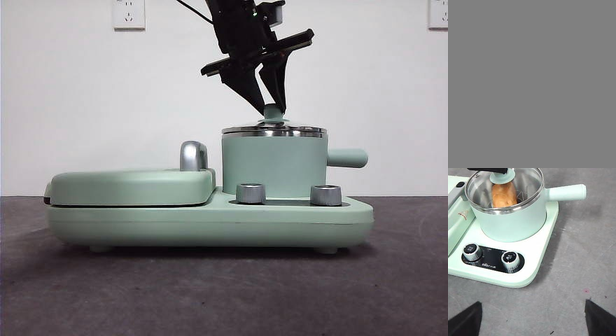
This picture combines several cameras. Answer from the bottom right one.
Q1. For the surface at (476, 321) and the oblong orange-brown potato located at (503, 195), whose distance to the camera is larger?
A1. the oblong orange-brown potato located at (503, 195)

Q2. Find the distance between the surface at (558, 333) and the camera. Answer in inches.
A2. 14.8 in

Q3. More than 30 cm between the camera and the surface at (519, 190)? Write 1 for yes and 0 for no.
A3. 1

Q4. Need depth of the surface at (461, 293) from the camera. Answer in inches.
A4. 17.8 in

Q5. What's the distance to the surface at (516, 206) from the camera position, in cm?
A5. 38.3 cm

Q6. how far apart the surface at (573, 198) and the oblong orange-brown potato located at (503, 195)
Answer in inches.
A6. 5.6 in

